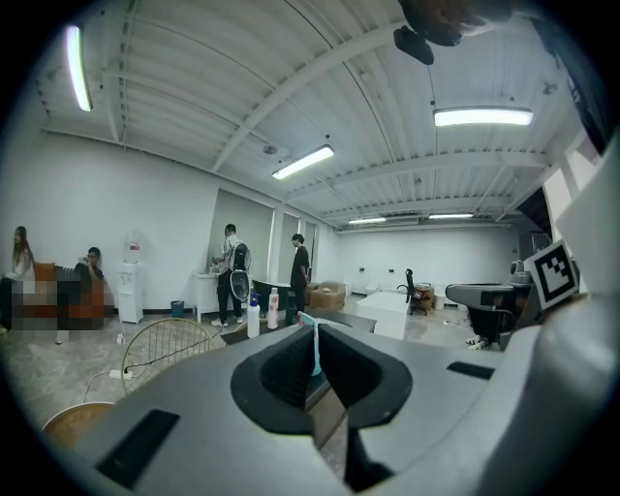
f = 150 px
Work out how far the surface at (266, 124) is from the camera's viewpoint. I need it in cm.
153 centimeters

what is distance of the surface at (319, 267) to the camera
I need it in cm.
493 centimeters

How far is the surface at (369, 317) located from the surface at (240, 286) (cm)?
194 centimeters

please estimate depth for the surface at (240, 286)
I need it in cm.
205 centimeters

Work out how far the surface at (382, 141) is from the camera's viewpoint. I need it in cm.
166 centimeters

